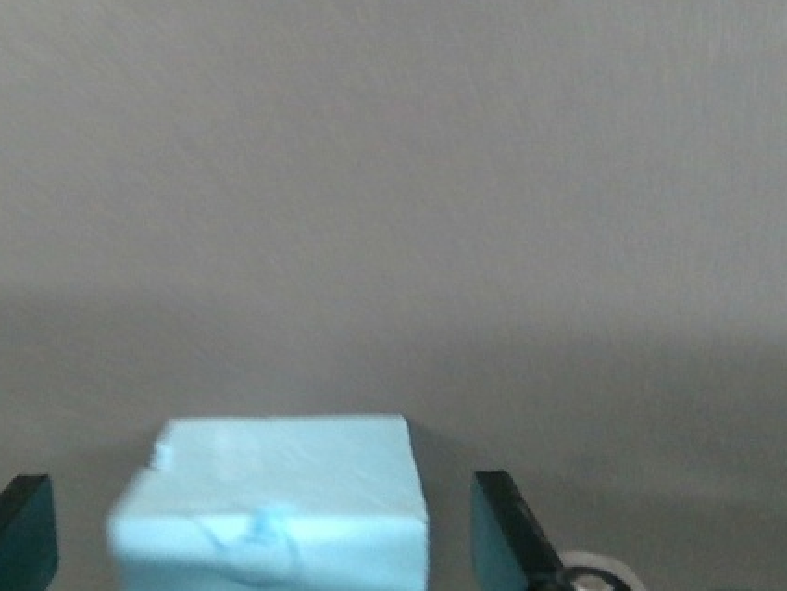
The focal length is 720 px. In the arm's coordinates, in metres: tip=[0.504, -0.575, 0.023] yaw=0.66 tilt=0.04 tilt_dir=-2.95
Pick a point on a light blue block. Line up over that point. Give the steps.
Light blue block: pixel (271, 538)
Going straight down, the gripper lands at: (266, 520)
Error right in the picture ≈ 0.003 m
Error up in the picture ≈ 0.007 m (as if seen from straight overhead; perspective puts the point's pixel below the landing spot)
Picture right, in the arm's axes = (cos(yaw), sin(yaw)) = (cos(0.66), sin(0.66)) = (0.790, 0.613)
Picture up, in the arm's axes = (-sin(yaw), cos(yaw)) = (-0.613, 0.790)
Move = error right × picture right + error up × picture up = 0.003 × (0.790, 0.613) + 0.007 × (-0.613, 0.790) = (-0.002, 0.007) m
Goal = tip + move = (0.504, -0.575) + (-0.002, 0.007) = (0.502, -0.568) m
Length of the move = √((-0.002)² + 0.007²) = 0.007 m
Already lined up (within 0.02 m)? 0.007 < 0.02, so yes
